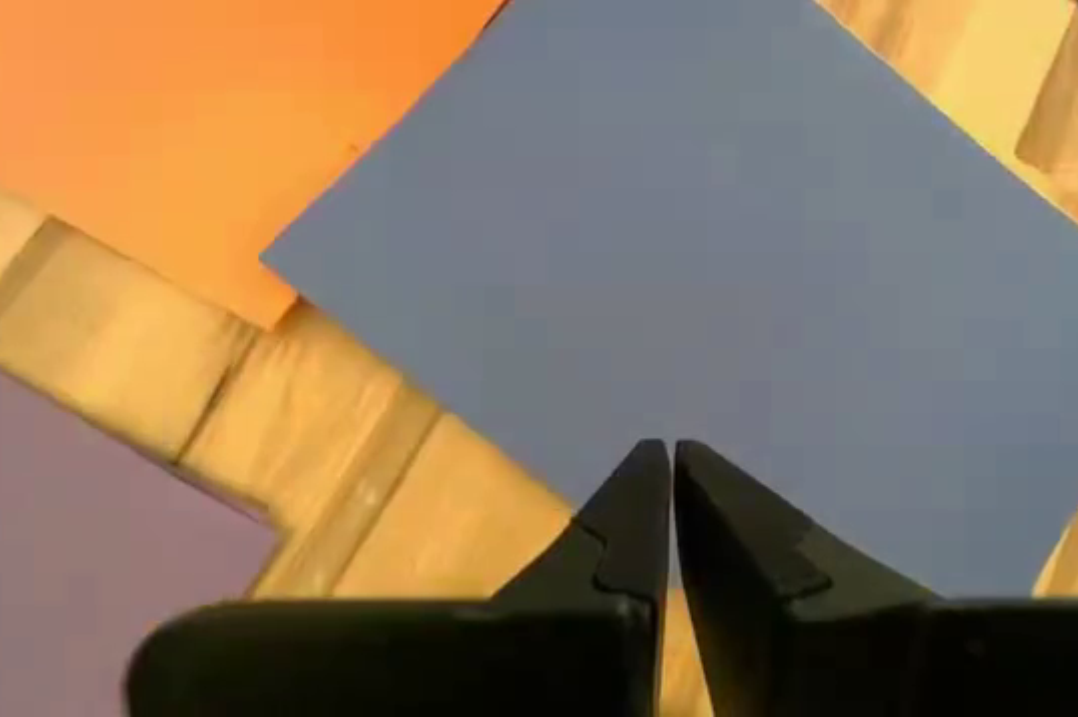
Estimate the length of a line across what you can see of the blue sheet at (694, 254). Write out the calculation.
Actual span ~ 31.1 cm
Edges: (455, 68), (1057, 537)
Span in pixels = sqrt((1057 - 455)**2 + (537 - 68)**2) = 763 px
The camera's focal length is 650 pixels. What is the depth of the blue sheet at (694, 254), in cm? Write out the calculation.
Distance = focal length * actual span / span in pixels = 650 * 31.1 / 763 = 26.5 cm
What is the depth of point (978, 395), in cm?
27.1
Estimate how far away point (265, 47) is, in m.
0.240
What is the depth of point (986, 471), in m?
0.267
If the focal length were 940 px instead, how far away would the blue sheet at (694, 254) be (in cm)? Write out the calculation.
Distance = focal length * actual span / span in pixels = 940 * 31.1 / 763 = 38.3 cm
